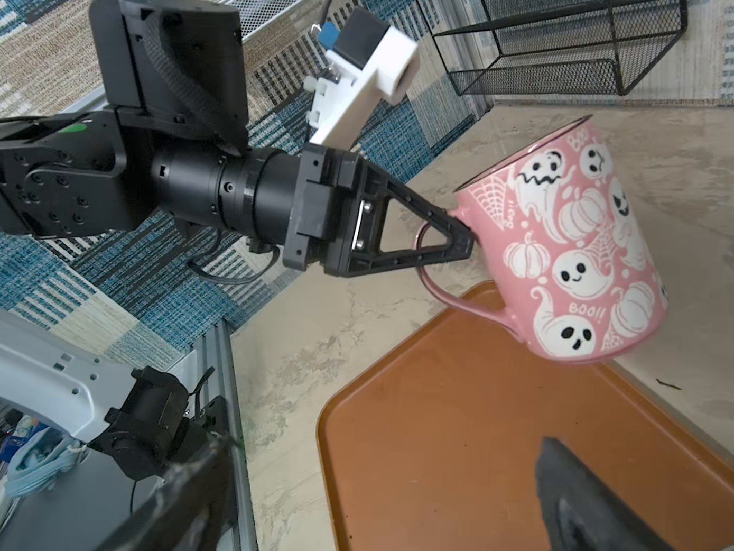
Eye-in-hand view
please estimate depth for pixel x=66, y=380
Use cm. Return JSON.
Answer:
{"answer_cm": 37.0}
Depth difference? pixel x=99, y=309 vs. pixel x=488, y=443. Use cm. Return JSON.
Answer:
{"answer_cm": 35.8}
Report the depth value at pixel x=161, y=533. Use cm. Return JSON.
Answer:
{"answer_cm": 7.0}
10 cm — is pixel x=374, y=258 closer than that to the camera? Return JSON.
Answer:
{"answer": false}
